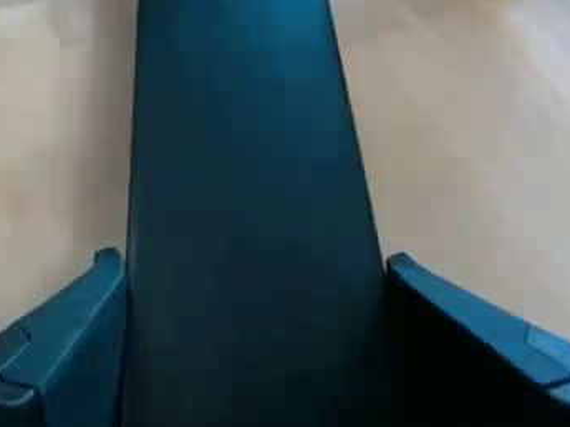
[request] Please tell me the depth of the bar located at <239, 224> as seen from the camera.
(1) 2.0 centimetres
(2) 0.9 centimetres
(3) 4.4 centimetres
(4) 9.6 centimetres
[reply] (4) 9.6 centimetres
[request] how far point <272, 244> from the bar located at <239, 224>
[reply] 0.7 centimetres
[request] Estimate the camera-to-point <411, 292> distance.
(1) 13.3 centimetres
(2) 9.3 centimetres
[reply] (2) 9.3 centimetres
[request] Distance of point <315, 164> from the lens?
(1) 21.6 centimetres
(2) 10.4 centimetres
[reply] (2) 10.4 centimetres
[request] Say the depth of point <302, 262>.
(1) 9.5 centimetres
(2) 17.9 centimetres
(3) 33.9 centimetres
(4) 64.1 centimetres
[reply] (1) 9.5 centimetres
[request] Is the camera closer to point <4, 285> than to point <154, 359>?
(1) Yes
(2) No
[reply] (2) No
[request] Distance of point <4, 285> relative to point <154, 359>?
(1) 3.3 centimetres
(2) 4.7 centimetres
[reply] (2) 4.7 centimetres
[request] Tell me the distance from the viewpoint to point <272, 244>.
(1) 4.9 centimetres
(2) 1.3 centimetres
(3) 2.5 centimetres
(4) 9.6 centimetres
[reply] (4) 9.6 centimetres
